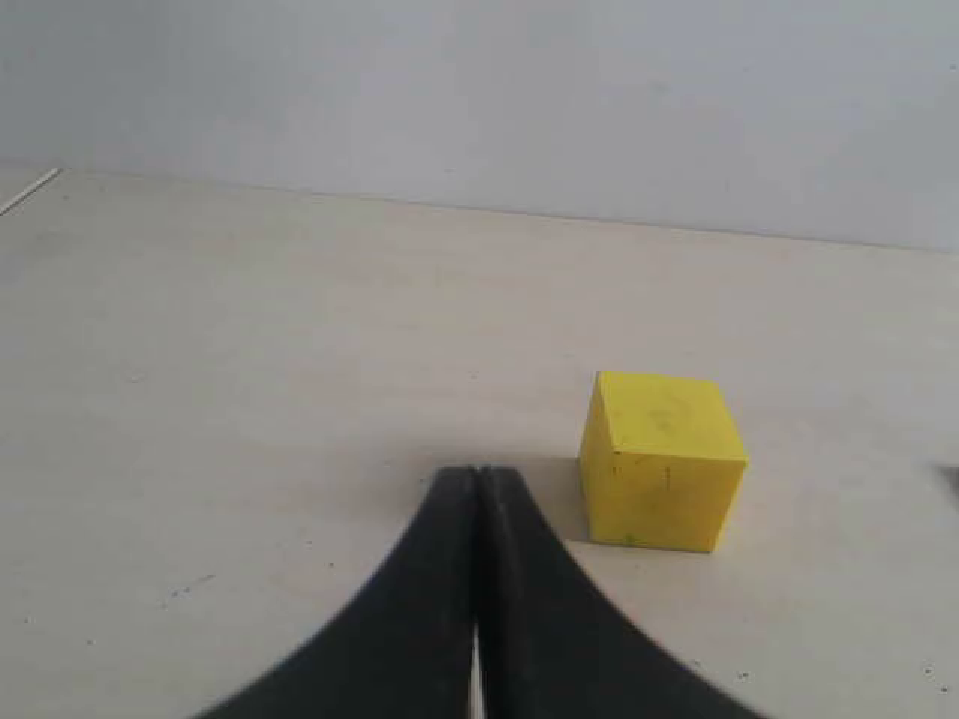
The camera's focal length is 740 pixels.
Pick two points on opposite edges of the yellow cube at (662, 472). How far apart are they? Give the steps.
True size ~ 8.4 cm
Edge pixels: (654, 549), (672, 378)
Size in the image = sqrt((672 - 654)**2 + (549 - 378)**2) = 172 px
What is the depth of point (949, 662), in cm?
31.0
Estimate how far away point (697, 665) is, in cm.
30.3
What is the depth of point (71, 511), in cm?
34.7
